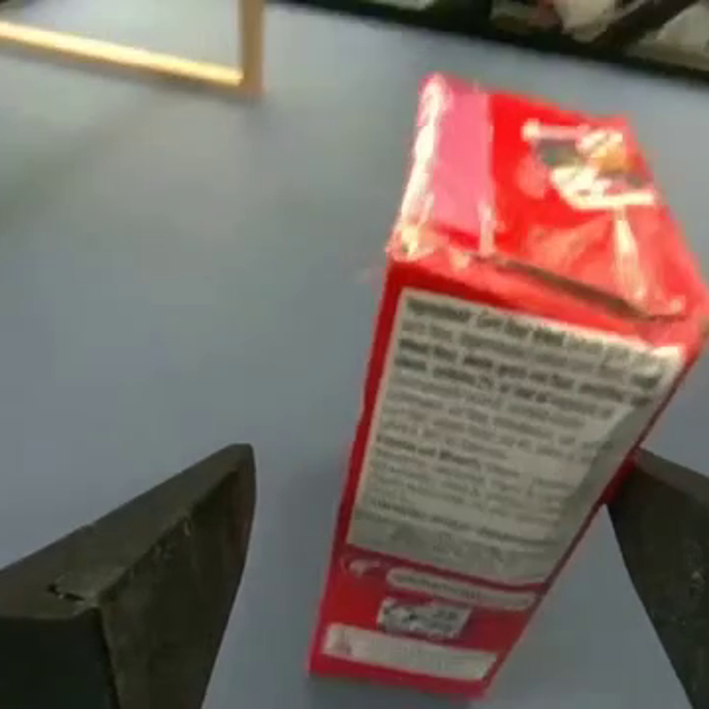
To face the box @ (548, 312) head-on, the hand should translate 0.011 metres right and 0.035 metres up.
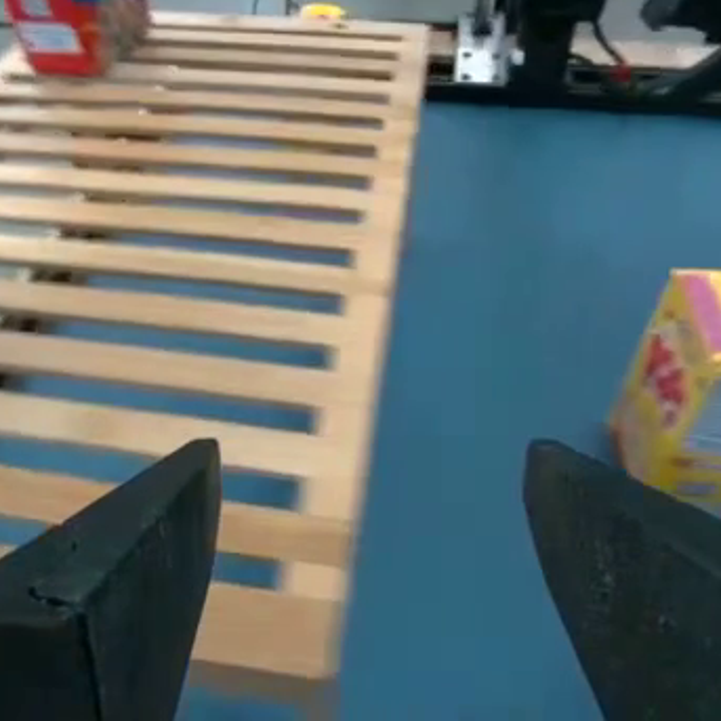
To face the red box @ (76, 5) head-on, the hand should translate 0.135 metres left and 0.104 metres up.
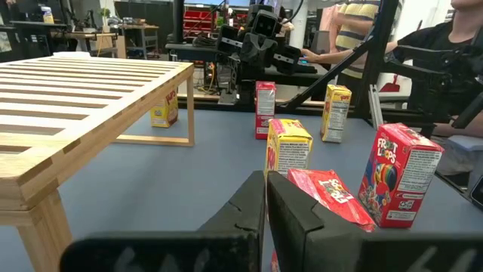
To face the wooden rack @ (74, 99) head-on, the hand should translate 0.157 metres left and 0.016 metres up.
